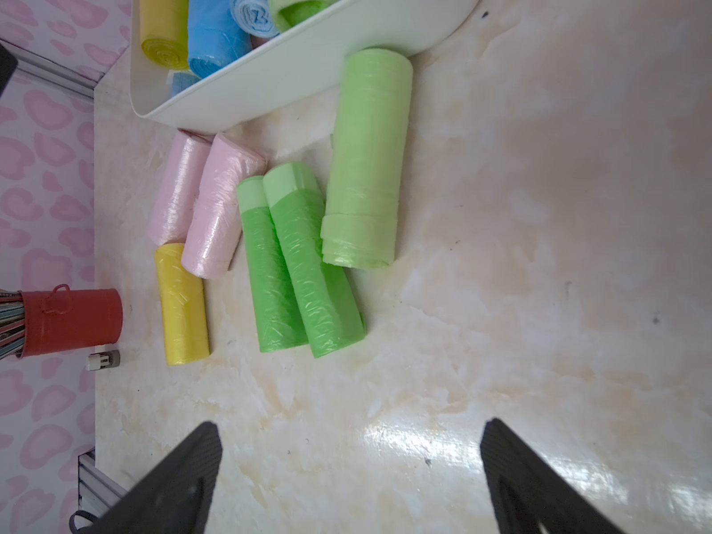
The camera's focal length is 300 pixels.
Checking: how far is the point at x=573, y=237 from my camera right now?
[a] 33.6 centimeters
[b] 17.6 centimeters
[b]

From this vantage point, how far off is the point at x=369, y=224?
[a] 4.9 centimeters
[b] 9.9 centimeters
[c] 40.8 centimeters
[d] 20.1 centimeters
[d]

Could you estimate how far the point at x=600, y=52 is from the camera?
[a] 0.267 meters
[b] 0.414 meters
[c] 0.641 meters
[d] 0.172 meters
[d]

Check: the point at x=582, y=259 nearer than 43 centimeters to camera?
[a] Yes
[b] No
[a]

